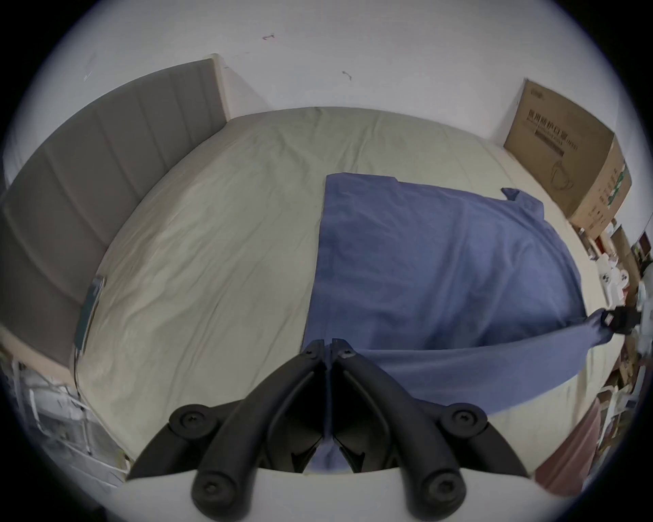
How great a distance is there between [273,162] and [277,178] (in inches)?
2.93

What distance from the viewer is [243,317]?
19.0 cm

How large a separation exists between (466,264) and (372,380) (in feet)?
0.78

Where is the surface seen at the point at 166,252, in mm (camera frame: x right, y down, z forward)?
(-262, -15, 244)

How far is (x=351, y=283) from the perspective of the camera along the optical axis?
210mm

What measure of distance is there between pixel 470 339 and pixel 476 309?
41 mm

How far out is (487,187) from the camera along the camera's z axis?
1.122ft

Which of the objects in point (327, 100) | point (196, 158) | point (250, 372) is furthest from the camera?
point (327, 100)

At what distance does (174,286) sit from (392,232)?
310mm

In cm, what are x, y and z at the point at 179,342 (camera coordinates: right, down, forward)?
(-17.1, 9.4, 17.0)

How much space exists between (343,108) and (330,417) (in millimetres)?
944

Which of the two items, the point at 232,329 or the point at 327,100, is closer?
the point at 232,329

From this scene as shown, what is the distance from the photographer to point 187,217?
28.6 centimetres

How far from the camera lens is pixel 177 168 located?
43.1 cm

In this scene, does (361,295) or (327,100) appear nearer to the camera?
(361,295)

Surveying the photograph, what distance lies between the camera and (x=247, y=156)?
400 millimetres

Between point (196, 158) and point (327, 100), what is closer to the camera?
point (196, 158)

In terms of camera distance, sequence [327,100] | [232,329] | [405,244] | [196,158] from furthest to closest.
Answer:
[327,100], [196,158], [405,244], [232,329]

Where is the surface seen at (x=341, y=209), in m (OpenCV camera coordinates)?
(0.021, -0.078, 0.277)

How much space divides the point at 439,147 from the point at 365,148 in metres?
0.26

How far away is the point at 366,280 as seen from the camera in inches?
8.35

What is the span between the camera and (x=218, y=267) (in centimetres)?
22.6

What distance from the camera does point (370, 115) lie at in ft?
1.97
